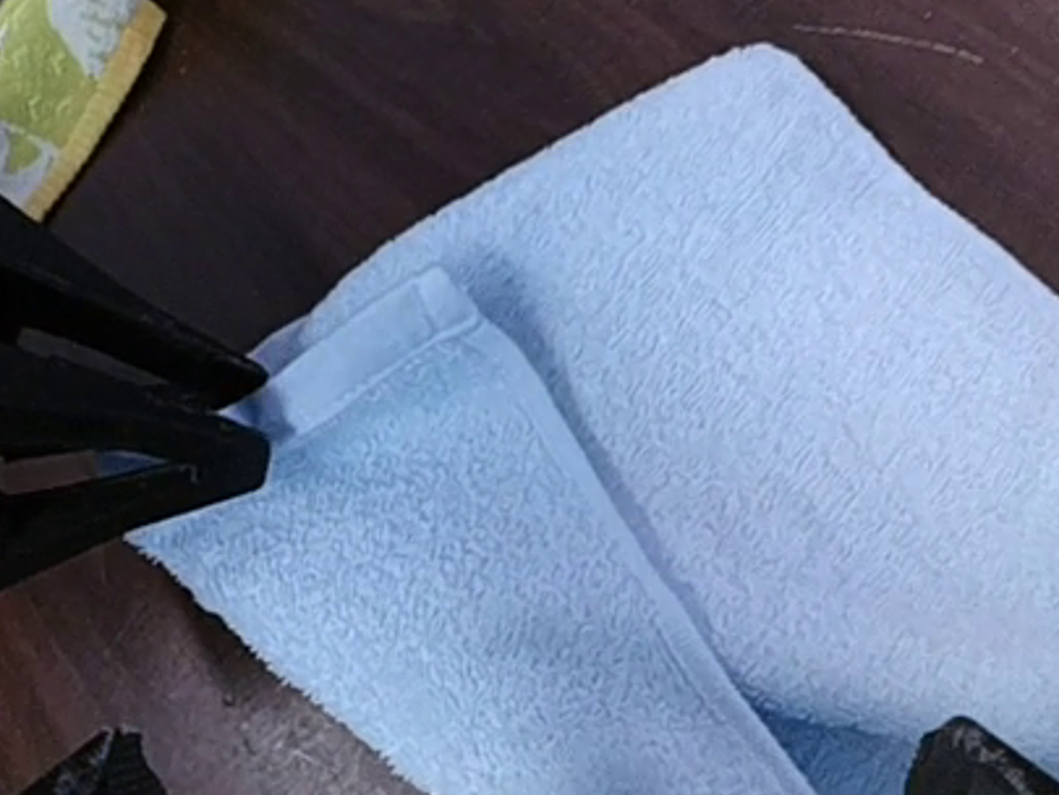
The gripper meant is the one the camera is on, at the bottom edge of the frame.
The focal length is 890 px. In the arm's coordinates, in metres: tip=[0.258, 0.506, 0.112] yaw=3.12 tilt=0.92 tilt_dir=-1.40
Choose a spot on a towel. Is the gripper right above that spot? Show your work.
Towel: pixel (702, 472)
Spot straight below the gripper: (629, 769)
Error right in the picture: about 0.016 m
Error up in the picture: about 0.062 m
Picture right, in the arm's axes = (cos(yaw), sin(yaw)) = (cos(3.12), sin(3.12)) = (-1.000, 0.022)
Picture up, in the arm's axes = (-sin(yaw), cos(yaw)) = (-0.022, -1.000)
Move = error right * picture right + error up * picture up = 0.016 * (-1.000, 0.022) + 0.062 * (-0.022, -1.000) = (-0.017, -0.062) m
Target = tip + move = (0.258, 0.506) + (-0.017, -0.062) = (0.241, 0.444) m
Distance to move = sqrt((-0.017)^2 + (-0.062)^2) = 0.064 m
Lined up (within 0.02 m)? 0.064 >= 0.02, so no
